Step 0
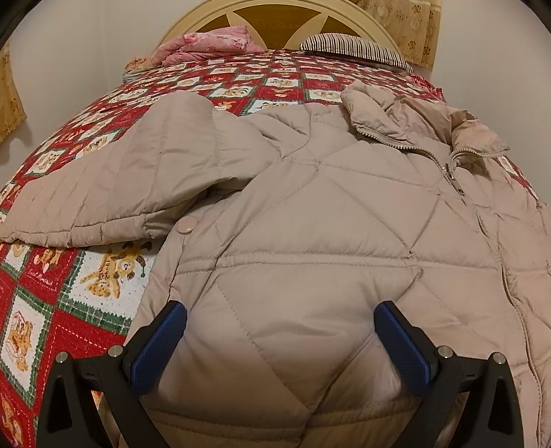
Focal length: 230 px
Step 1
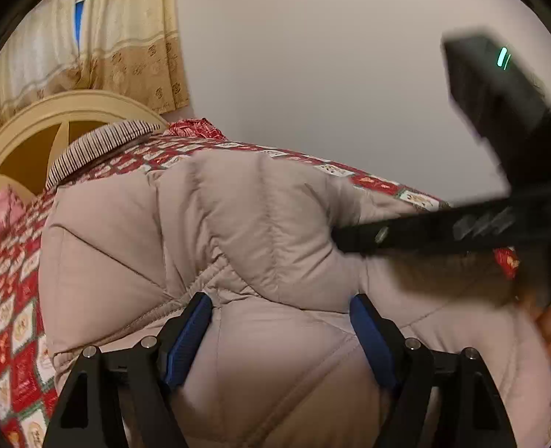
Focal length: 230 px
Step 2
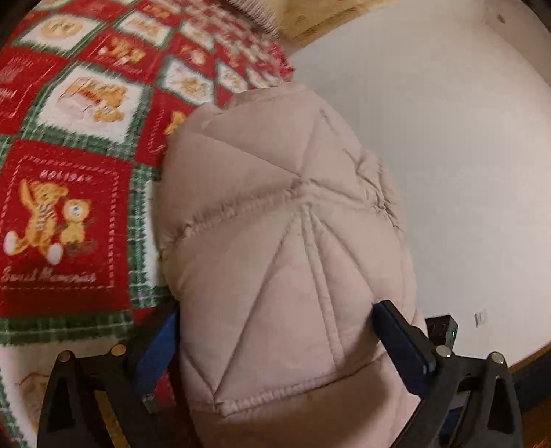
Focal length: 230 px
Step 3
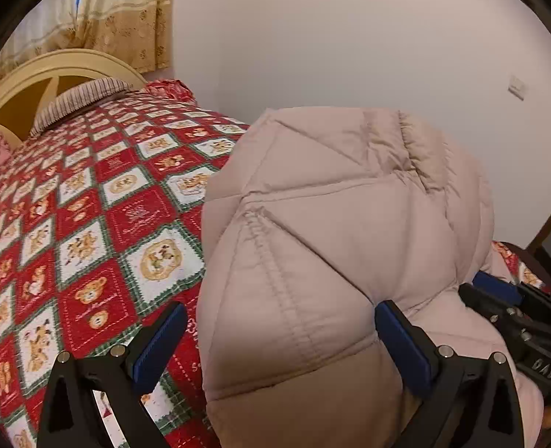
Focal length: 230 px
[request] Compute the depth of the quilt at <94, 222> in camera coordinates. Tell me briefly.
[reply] 17.7 cm or so.
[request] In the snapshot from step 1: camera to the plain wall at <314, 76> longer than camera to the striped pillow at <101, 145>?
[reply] yes
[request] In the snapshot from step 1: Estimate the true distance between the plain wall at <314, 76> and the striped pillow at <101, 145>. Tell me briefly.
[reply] Straight line: 118.1 cm.
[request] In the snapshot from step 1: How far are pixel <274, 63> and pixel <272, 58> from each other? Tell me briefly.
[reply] 4.4 cm
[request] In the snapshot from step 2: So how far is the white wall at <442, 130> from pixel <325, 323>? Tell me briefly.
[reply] 159.0 cm or so.
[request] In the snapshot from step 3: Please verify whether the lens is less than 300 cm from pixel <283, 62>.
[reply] yes
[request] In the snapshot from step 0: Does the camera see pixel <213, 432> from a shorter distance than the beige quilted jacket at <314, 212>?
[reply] yes
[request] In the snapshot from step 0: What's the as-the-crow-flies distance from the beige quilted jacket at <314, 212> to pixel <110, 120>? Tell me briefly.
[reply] Somewhere around 46.0 cm.
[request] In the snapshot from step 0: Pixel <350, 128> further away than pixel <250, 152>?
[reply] yes
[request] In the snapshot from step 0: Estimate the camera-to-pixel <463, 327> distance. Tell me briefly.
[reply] About 8.3 cm from the camera.
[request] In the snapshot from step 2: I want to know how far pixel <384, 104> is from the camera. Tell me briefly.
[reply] Roughly 133.9 cm from the viewpoint.
